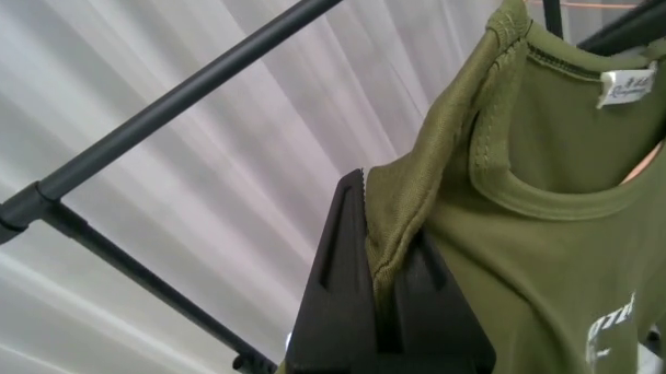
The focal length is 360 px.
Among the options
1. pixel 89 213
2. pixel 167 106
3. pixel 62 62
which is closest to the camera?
pixel 167 106

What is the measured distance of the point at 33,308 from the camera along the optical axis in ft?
3.369

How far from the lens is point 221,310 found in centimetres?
125.2

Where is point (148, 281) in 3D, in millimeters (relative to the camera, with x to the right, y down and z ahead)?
(-242, 125, 465)

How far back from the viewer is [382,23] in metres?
1.082

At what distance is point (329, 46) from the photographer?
1.054 m

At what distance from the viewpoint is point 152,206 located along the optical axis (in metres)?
1.041

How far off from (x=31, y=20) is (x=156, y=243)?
0.628 meters

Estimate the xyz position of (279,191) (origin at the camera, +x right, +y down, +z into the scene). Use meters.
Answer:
(-0.177, 0.017, 1.185)

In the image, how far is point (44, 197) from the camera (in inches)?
13.94

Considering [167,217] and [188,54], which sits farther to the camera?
[167,217]

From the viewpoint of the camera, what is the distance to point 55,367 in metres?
1.114

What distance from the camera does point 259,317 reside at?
137.4 cm

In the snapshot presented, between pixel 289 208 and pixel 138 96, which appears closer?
pixel 138 96

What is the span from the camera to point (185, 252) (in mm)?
1145

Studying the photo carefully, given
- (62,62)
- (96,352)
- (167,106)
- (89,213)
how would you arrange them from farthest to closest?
(96,352) → (89,213) → (62,62) → (167,106)

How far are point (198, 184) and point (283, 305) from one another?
622mm

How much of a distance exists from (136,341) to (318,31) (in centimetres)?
117.6

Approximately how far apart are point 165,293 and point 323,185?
79.7cm

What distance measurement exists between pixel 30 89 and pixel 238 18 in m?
0.500

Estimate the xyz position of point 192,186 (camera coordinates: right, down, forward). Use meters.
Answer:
(-0.419, -0.001, 1.062)

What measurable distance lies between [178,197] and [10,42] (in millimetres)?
503

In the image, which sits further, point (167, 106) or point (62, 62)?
point (62, 62)
